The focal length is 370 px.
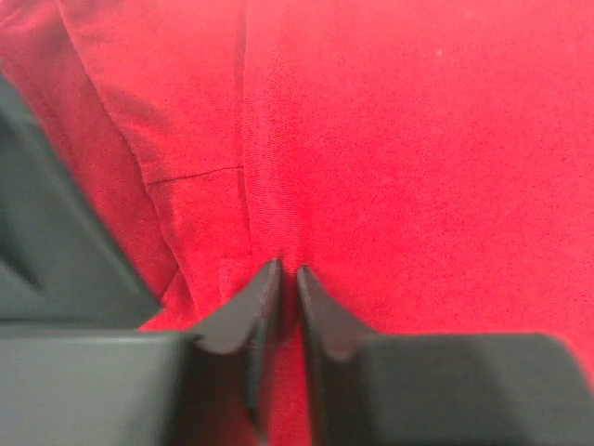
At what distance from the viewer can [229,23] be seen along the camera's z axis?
0.148 metres

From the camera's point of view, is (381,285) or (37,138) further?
(381,285)

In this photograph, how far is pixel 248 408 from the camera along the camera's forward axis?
0.066 meters

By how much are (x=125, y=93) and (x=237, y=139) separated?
0.050 meters

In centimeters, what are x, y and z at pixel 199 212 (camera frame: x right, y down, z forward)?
(-3.7, -0.6, 15.0)

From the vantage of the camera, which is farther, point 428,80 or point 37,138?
point 428,80

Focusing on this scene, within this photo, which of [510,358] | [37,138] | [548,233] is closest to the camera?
[510,358]

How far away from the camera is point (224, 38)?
0.487 feet

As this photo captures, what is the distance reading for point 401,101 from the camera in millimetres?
140

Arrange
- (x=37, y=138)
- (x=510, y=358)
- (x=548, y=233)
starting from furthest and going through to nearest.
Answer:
1. (x=548, y=233)
2. (x=37, y=138)
3. (x=510, y=358)

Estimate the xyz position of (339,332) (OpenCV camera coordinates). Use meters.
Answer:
(0.011, 0.023, 0.079)

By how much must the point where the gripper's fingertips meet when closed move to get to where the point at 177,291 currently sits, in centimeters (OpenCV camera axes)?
(-4.6, 1.0, 0.5)

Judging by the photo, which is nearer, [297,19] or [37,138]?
[37,138]

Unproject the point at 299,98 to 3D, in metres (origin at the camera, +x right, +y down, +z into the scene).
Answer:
(0.004, -0.050, 0.142)

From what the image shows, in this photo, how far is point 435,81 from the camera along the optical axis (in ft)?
0.452

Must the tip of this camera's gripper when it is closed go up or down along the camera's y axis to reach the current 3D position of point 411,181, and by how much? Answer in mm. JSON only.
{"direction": "up", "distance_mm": 35}

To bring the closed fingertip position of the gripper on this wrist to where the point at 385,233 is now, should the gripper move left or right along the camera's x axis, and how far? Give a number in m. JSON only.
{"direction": "right", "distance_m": 0.039}

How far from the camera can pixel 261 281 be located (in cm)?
12.0

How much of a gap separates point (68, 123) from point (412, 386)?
0.172 m

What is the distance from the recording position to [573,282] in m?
0.136

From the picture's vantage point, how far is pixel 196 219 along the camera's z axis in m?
0.150

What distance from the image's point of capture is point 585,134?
13.3cm

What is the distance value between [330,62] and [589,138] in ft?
0.329

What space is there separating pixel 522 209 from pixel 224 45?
0.134 metres

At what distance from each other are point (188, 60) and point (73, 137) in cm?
5.9

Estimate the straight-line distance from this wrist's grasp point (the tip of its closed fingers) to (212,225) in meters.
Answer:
0.036

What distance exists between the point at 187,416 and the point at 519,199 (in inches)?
5.60
